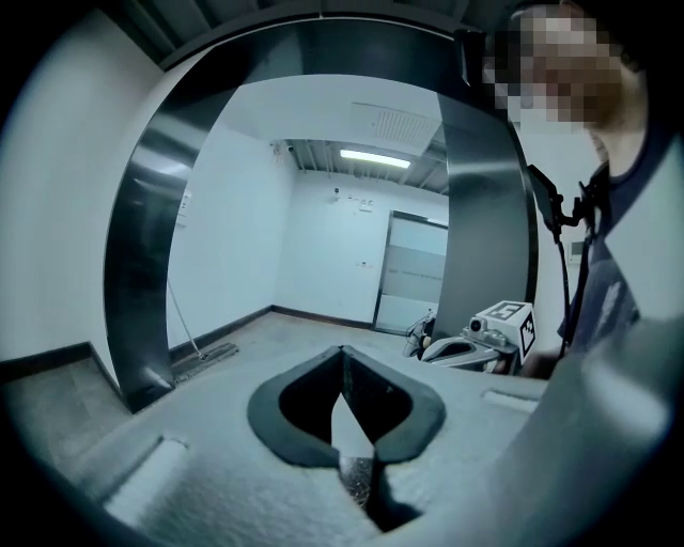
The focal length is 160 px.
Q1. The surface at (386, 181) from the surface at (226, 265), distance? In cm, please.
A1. 360.8cm.

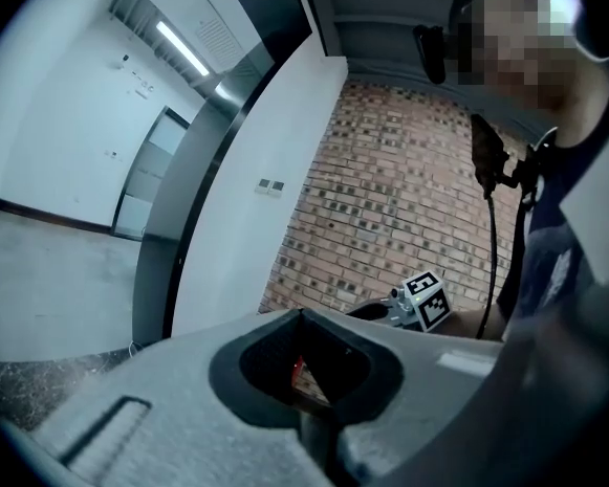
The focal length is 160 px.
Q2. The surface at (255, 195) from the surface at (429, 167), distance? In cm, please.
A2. 109.3cm.

